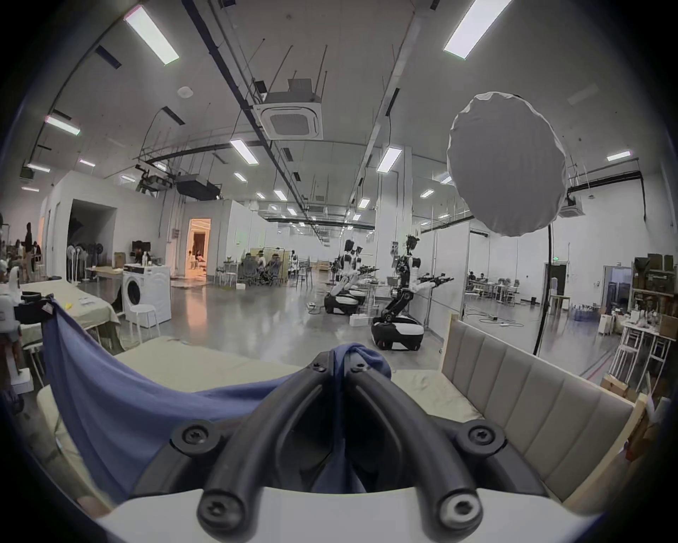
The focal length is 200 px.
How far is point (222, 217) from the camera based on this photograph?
252.89 inches

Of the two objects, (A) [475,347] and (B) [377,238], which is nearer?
(A) [475,347]

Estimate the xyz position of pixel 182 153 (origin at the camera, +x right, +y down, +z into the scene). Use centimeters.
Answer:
(-417.6, -314.2, 365.6)

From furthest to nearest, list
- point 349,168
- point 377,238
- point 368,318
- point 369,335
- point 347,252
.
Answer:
point 349,168
point 377,238
point 347,252
point 368,318
point 369,335

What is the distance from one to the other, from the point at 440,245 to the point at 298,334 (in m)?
2.71

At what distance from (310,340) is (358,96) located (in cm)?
538.5

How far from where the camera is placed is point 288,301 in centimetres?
499.9

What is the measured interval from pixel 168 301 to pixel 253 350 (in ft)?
5.30

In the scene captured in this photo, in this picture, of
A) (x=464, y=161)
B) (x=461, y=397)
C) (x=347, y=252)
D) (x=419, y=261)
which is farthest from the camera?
(x=347, y=252)

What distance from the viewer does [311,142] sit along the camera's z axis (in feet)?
20.07

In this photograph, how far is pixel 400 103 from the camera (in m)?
3.67

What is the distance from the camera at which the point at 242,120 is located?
4280 mm

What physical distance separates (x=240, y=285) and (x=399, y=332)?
5109mm

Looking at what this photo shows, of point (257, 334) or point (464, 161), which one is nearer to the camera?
point (464, 161)

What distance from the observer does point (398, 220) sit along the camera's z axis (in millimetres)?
6129

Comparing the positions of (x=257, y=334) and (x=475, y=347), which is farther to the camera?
(x=257, y=334)

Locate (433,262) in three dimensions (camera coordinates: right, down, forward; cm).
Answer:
(167.4, -16.8, 330.8)

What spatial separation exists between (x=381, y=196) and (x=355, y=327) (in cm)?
458.3

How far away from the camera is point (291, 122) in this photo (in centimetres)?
260.5

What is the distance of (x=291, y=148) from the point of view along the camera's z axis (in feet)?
21.55

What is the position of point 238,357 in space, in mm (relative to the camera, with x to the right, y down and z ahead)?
(-619, 526, 1068)

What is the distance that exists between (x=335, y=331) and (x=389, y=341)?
3.383 ft

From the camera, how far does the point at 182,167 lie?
17.731 feet
